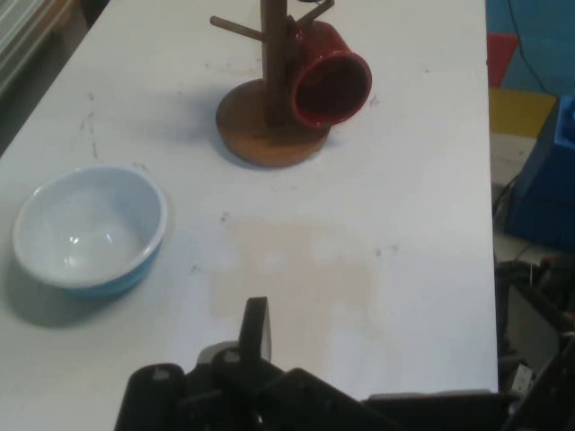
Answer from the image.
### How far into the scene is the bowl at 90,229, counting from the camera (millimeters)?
584 mm.

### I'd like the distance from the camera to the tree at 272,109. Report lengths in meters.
0.665 m.

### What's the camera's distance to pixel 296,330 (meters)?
0.541 m.

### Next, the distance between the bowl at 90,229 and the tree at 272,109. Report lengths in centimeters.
25.4 cm.

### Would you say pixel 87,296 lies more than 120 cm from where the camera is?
No.

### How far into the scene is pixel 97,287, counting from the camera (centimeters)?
50.0 cm.

